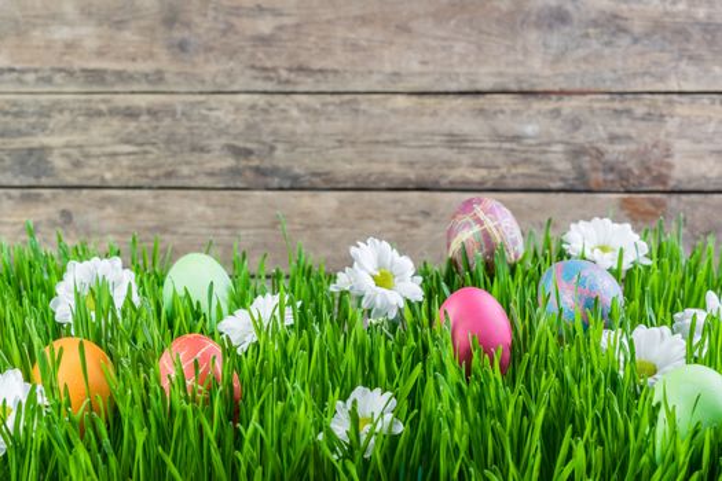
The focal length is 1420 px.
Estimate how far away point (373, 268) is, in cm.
92.1
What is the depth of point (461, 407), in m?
0.742
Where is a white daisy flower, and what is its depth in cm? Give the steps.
Location: (380, 279)
Endpoints: (351, 256), (417, 301)
Size in pixels = √((417 − 351)² + (301 − 256)²) = 80 px
Actual size ≈ 5.2 cm
Distance from the camera = focal length × actual size ÷ size in pixels = 1420 × 5.2 ÷ 80 = 92.3 cm
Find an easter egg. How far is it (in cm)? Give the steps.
Location: (477, 326)
Endpoints: (455, 292), (506, 368)
Size in pixels = √((506 − 455)² + (368 − 292)²) = 92 px
Actual size ≈ 5.5 cm
Distance from the camera = focal length × actual size ÷ size in pixels = 1420 × 5.5 ÷ 92 = 84.9 cm
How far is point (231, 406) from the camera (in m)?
0.762
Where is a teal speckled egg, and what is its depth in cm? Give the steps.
Location: (578, 289)
Endpoints: (539, 286), (622, 294)
Size in pixels = √((622 − 539)² + (294 − 286)²) = 83 px
Actual size ≈ 5.3 cm
Distance from the camera = focal length × actual size ÷ size in pixels = 1420 × 5.3 ÷ 83 = 90.7 cm
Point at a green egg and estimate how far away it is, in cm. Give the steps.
Location: (198, 283)
Endpoints: (168, 272), (227, 294)
Size in pixels = √((227 − 168)² + (294 − 272)²) = 63 px
Actual size ≈ 4.2 cm
Distance from the camera = focal length × actual size ÷ size in pixels = 1420 × 4.2 ÷ 63 = 94.7 cm
